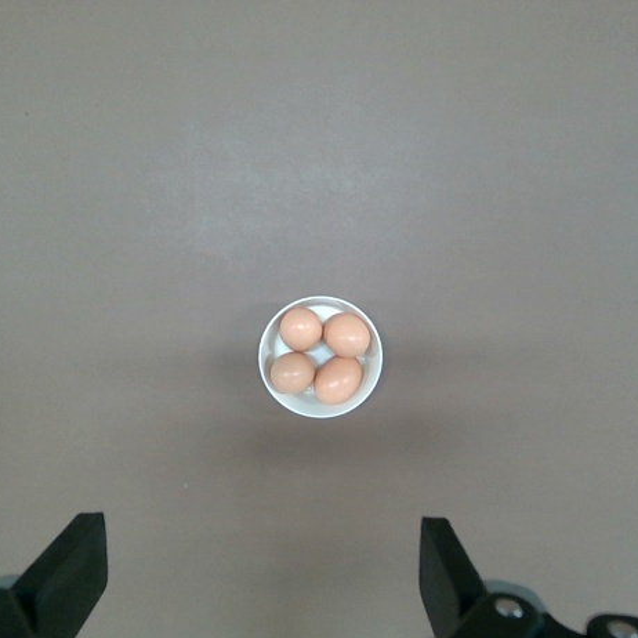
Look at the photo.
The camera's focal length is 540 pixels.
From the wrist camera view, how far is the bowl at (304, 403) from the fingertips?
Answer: About 14.7 inches.
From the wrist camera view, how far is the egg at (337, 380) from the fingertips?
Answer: About 14.2 inches.
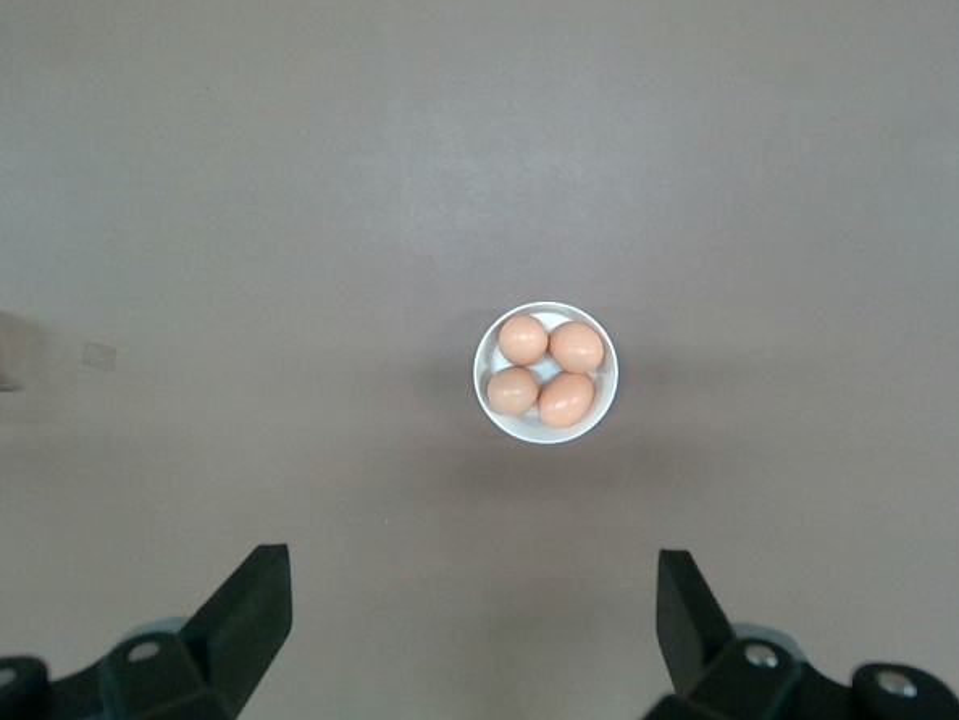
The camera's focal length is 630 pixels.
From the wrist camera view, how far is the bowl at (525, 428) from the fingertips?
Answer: About 14.7 inches.
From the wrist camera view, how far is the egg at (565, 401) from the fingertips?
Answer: About 14.3 inches.
